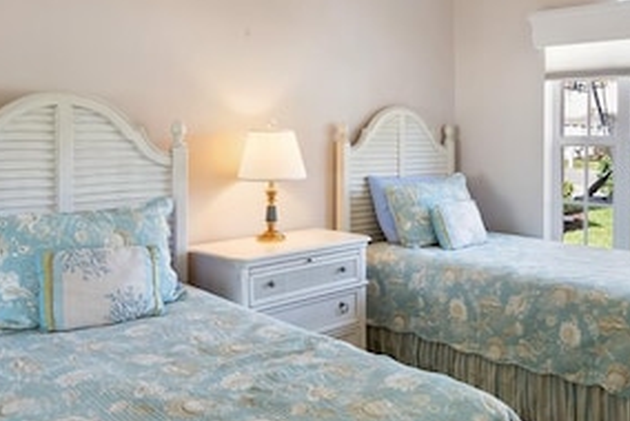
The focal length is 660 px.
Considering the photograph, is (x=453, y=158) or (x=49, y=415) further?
(x=453, y=158)

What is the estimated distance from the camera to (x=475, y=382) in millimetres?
3162

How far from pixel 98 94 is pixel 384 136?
1.65m

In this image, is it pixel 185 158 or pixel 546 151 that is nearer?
pixel 185 158

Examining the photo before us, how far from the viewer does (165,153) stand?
3076 millimetres

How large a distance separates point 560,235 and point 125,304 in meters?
2.69

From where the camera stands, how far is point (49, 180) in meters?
2.83

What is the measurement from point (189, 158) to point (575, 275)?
187 centimetres

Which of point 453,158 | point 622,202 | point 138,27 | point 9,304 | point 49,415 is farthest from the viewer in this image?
point 453,158

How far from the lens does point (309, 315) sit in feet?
10.3

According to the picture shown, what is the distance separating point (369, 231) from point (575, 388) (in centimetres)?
155

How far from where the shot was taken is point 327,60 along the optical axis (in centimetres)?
371

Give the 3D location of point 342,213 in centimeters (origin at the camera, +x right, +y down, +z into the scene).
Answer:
(17, 1, 380)

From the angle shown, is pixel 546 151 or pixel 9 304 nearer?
pixel 9 304

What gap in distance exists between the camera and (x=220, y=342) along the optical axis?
2.16m

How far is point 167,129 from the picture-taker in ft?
10.4

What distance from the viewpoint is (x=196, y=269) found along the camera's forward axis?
3.21 m

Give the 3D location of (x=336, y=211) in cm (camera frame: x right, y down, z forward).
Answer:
(14, 0, 384)

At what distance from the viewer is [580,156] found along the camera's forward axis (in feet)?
12.7

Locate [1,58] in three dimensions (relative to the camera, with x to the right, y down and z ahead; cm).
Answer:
(-119, -60, 275)

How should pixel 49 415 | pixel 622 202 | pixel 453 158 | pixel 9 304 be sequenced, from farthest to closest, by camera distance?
1. pixel 453 158
2. pixel 622 202
3. pixel 9 304
4. pixel 49 415

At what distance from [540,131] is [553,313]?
1535 millimetres

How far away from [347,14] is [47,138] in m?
1.77
